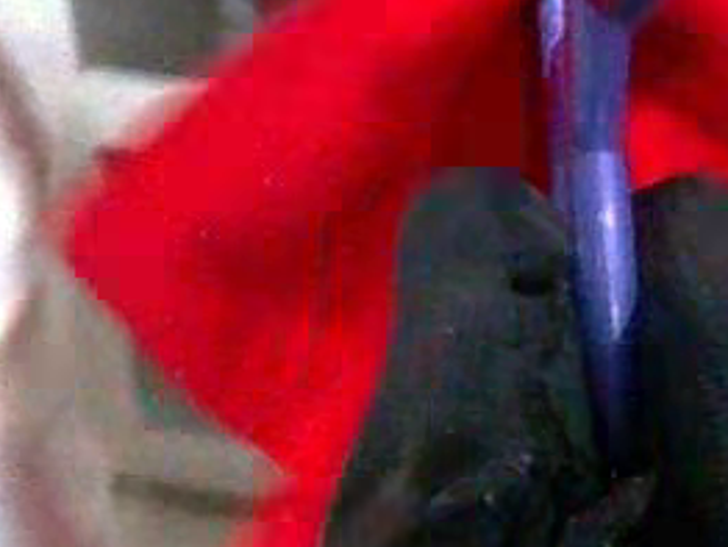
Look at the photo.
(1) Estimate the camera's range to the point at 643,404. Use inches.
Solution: 2.8 inches
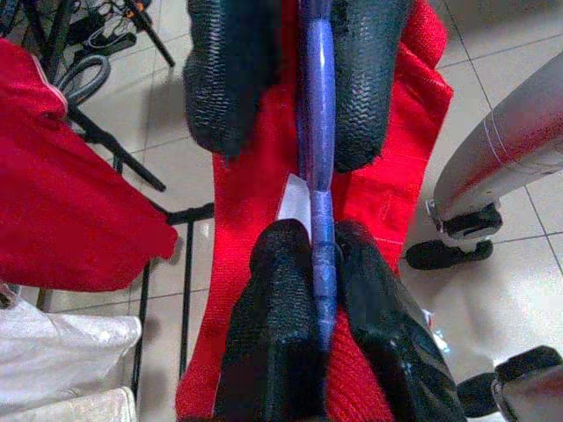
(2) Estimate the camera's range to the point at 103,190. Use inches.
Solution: 27.9 inches
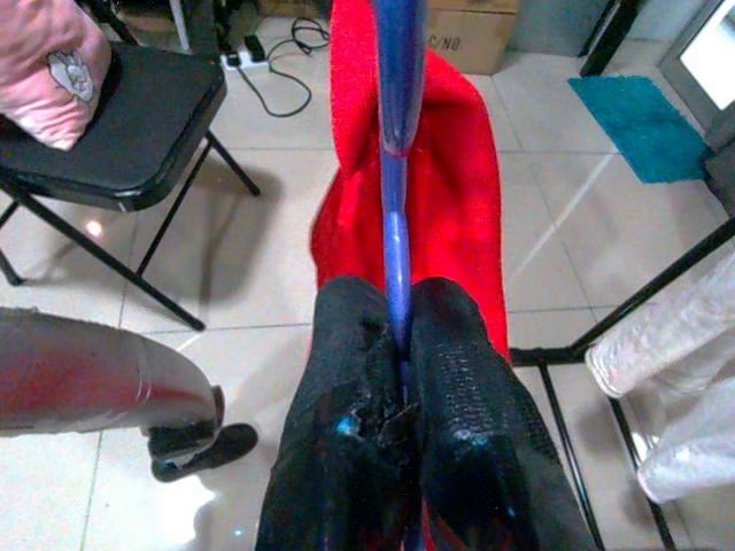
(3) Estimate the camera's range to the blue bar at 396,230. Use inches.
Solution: 3.6 inches
